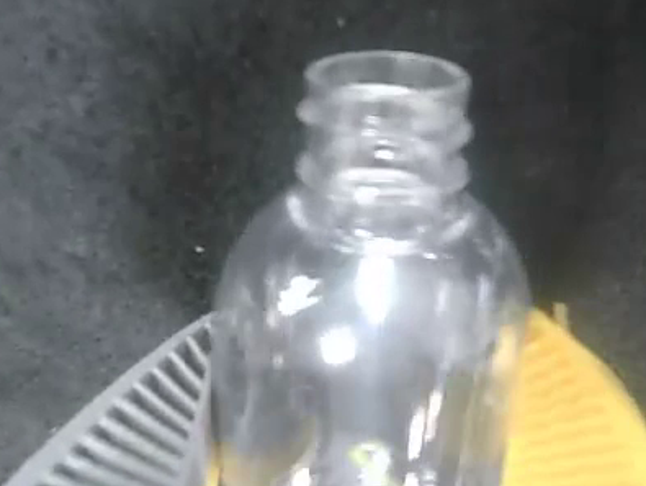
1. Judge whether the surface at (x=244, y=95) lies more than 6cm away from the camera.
Yes.
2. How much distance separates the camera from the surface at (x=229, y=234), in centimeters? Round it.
It's about 11cm away.
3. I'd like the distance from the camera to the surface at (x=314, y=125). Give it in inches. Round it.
I'd estimate 4in.
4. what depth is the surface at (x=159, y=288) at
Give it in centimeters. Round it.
Close to 12cm.
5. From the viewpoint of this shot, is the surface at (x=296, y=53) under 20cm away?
Yes.
